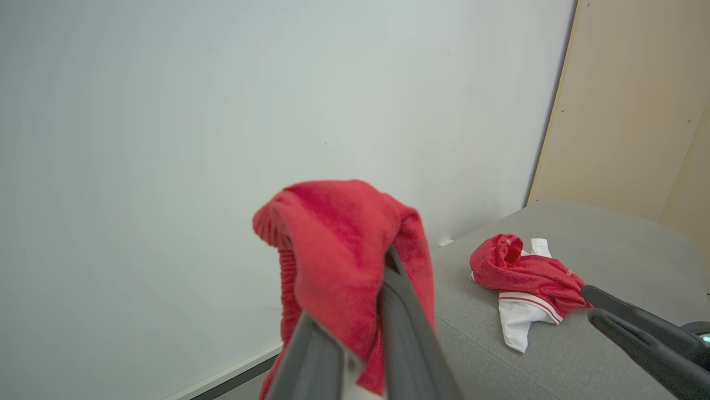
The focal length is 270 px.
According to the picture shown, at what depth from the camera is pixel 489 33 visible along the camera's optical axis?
0.911m

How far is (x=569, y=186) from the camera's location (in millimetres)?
1385

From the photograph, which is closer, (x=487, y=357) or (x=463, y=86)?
(x=487, y=357)

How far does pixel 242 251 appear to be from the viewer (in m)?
0.592

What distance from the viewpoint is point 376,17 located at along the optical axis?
0.627 meters

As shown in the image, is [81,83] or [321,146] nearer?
[81,83]

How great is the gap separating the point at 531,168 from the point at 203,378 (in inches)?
70.24

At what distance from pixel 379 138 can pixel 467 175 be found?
531 millimetres

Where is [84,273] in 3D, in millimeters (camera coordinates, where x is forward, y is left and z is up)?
(424, 448, -101)

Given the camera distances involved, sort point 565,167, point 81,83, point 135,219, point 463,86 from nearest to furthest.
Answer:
point 81,83, point 135,219, point 463,86, point 565,167

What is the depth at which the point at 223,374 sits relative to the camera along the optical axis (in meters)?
0.641

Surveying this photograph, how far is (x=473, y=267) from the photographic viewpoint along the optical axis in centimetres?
52.8

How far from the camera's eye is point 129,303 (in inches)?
18.84

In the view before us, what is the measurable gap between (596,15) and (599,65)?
0.718 ft

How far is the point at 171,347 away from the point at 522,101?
1.551 meters

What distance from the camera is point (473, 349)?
453 millimetres

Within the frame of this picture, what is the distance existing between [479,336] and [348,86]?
589 mm

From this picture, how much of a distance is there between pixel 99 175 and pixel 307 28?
455 mm

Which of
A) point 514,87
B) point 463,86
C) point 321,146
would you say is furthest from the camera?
point 514,87

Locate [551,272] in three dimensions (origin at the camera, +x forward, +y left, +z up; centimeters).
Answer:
(45.6, -33.7, -10.4)

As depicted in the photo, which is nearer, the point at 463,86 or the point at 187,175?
the point at 187,175

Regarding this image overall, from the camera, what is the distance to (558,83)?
1412mm

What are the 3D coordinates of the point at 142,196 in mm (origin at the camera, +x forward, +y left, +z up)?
(449, 364, 26)
